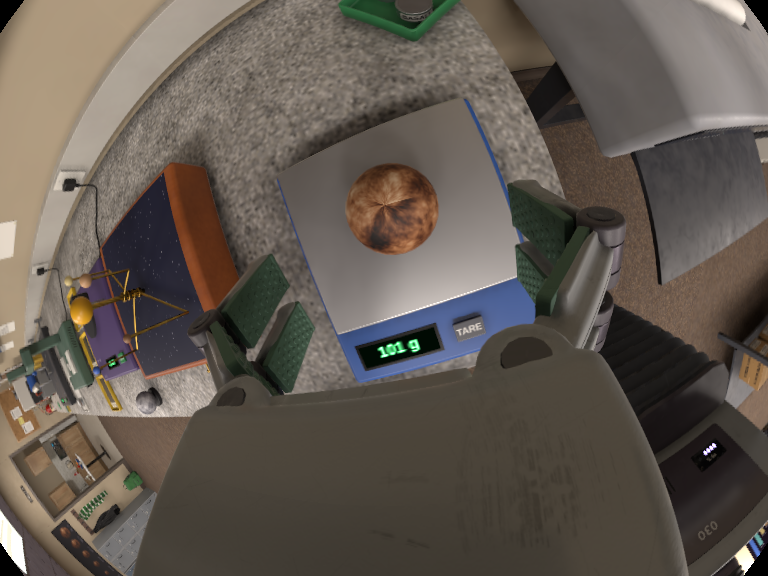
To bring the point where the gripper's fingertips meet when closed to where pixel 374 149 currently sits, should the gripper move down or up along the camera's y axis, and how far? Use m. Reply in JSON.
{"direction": "up", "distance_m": 0.142}

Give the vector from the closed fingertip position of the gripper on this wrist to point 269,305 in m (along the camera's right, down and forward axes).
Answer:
(-0.058, 0.019, -0.012)

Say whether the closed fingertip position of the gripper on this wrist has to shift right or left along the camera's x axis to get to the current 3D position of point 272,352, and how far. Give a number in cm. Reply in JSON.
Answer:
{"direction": "left", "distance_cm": 5.5}

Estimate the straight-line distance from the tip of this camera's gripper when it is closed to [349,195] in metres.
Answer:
0.123

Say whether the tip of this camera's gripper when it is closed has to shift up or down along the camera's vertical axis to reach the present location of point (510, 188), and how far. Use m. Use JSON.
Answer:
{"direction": "up", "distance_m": 0.030}

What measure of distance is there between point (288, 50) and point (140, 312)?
506 millimetres

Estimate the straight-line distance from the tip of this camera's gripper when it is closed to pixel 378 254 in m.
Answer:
0.180

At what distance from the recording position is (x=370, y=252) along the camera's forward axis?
0.307 m

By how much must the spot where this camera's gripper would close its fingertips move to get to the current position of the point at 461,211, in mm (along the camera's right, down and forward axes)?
(76, -71, 152)

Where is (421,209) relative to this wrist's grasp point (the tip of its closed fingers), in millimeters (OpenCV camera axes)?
(23, -50, 81)

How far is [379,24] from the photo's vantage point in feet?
0.884

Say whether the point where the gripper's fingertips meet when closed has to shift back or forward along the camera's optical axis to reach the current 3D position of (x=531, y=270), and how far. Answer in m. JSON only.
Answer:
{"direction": "back", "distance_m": 0.023}

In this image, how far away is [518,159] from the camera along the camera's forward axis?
0.301 m

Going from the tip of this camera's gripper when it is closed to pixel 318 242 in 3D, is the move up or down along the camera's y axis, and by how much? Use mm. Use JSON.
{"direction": "up", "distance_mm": 42}

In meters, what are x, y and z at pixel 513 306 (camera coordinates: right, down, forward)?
(0.153, 0.022, 0.304)

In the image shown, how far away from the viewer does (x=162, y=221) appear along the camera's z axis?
30.6cm

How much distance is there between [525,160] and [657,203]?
14.32 inches

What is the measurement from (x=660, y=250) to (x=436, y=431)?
650mm

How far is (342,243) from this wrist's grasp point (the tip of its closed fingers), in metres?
0.193

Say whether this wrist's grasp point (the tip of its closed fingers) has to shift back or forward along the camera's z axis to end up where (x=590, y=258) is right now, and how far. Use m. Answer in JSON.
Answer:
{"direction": "back", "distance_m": 0.075}
